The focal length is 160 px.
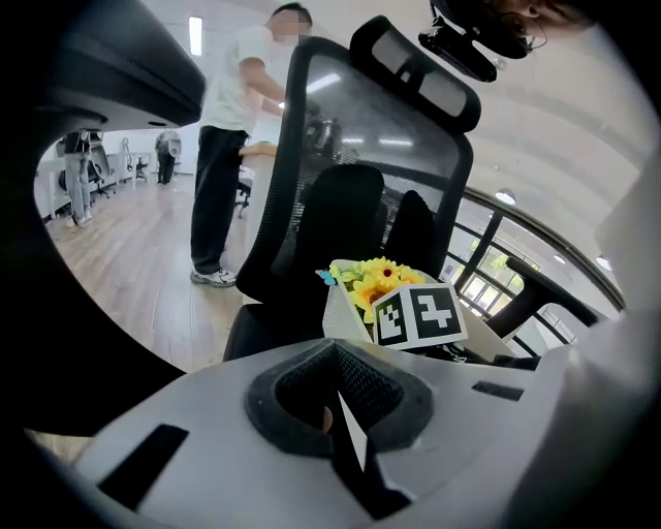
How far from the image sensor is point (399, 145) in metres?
0.27

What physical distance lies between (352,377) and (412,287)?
4.60 inches

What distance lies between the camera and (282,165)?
0.698ft

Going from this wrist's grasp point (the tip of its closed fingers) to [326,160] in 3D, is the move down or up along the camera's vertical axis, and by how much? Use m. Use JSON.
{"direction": "up", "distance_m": 0.224}

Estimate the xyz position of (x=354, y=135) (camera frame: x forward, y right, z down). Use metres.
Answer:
(0.239, 0.043, -0.230)

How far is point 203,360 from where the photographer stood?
0.51m

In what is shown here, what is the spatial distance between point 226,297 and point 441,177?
1.11 meters

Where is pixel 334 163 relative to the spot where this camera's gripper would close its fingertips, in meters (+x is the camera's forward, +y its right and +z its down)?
(0.133, -0.003, -0.222)

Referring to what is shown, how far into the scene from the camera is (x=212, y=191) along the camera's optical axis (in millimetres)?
621

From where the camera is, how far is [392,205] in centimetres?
30.1

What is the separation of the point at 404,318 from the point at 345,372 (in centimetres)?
8.8

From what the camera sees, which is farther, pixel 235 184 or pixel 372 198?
pixel 235 184

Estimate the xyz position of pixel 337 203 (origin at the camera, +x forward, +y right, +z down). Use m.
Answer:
(0.266, 0.010, -0.104)

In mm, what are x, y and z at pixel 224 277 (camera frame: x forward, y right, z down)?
(855, -657, 98)

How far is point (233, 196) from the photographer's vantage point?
72.4 centimetres

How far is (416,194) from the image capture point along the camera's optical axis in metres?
0.31

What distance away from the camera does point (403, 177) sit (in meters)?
0.29

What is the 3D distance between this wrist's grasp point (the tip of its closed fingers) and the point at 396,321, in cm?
7.6

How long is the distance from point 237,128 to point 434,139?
2.609 ft

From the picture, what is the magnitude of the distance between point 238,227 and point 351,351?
1.86m

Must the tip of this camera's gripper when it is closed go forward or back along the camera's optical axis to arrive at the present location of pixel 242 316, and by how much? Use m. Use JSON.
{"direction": "forward", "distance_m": 0.164}

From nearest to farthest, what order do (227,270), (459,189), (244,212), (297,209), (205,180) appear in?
(297,209) → (459,189) → (205,180) → (227,270) → (244,212)

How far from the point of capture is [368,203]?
0.28m

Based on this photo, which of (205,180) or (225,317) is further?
(225,317)

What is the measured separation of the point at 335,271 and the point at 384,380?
0.691 ft

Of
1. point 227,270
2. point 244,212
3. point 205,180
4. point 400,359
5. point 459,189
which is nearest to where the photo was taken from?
point 400,359

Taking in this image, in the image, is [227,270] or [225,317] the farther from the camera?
[227,270]
